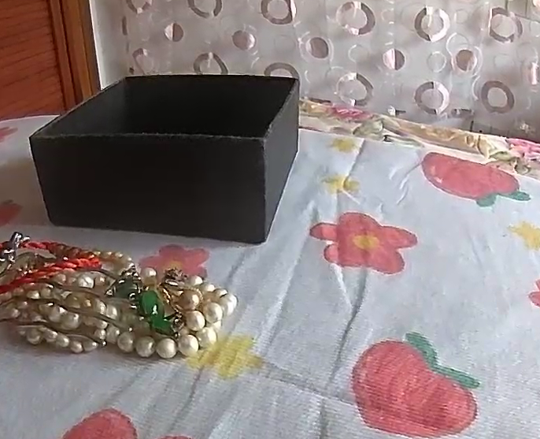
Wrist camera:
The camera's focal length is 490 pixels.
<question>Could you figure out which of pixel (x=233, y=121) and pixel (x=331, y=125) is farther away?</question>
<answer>My answer is pixel (x=331, y=125).</answer>
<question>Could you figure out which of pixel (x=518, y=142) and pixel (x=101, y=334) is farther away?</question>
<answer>My answer is pixel (x=518, y=142).</answer>
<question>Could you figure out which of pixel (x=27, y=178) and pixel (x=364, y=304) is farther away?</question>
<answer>My answer is pixel (x=27, y=178).</answer>
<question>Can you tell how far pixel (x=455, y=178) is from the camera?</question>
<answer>I'd estimate 33.5 centimeters.</answer>
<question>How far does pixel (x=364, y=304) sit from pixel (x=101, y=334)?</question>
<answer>11.1 centimeters or so.</answer>
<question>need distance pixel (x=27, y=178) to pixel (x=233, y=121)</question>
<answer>My estimate is 15.7 centimeters.</answer>
